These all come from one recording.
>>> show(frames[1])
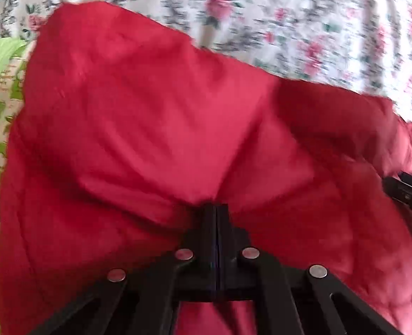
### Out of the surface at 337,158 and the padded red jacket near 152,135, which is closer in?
the padded red jacket near 152,135

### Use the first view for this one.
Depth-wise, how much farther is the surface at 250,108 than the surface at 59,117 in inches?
about 1.8 inches

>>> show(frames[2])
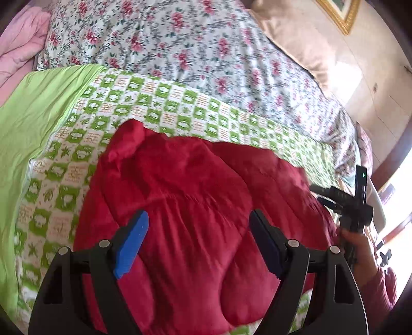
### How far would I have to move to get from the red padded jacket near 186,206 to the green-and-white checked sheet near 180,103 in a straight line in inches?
about 13.5 inches

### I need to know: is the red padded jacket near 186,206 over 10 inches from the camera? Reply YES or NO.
NO

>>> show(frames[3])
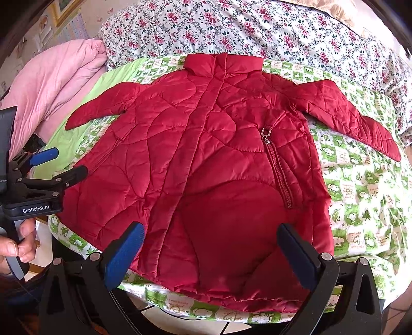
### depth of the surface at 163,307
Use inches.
about 6.5 inches

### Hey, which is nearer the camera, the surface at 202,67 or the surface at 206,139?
the surface at 206,139

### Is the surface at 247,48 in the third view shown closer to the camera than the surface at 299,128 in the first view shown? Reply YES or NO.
NO

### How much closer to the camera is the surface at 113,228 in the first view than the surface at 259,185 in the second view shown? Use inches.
5.1 inches

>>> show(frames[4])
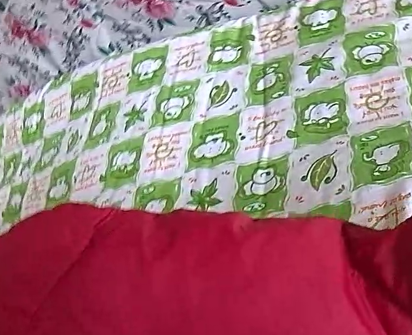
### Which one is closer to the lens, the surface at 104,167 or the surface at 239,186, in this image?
the surface at 239,186

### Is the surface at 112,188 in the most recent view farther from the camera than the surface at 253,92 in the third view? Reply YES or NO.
NO

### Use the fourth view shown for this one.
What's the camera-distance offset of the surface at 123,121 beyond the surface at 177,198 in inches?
about 2.7 inches

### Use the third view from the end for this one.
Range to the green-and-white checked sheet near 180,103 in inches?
about 16.4 inches

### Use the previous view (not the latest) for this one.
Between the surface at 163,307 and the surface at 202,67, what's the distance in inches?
about 24.0 inches

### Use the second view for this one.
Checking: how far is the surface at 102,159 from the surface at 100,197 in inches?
about 2.3 inches

